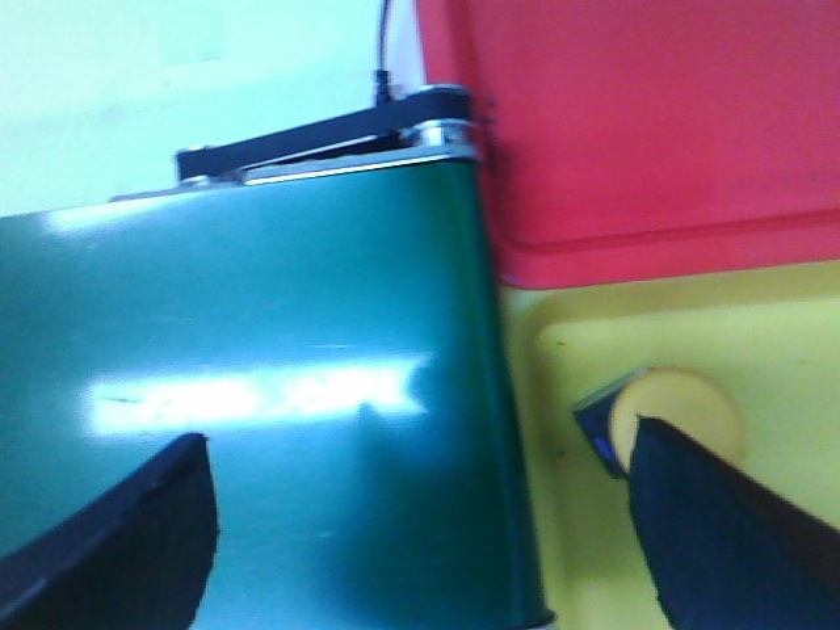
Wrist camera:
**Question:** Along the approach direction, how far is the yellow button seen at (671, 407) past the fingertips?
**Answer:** about 6.9 cm

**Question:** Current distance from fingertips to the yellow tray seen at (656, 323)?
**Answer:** about 17.8 cm

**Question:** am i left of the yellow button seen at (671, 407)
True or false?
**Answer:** true

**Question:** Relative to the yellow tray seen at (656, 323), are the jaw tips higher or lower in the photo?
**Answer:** lower

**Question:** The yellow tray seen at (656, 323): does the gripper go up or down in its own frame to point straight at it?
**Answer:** down

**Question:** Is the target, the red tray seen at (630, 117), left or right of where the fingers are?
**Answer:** right

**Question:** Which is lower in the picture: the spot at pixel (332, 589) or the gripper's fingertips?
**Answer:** the spot at pixel (332, 589)

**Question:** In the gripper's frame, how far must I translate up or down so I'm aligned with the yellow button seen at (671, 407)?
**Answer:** 2.6 cm down

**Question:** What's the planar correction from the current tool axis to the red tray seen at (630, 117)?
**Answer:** 9.1 cm right; 4.7 cm up

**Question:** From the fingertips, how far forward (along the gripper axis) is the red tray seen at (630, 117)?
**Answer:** about 19.0 cm

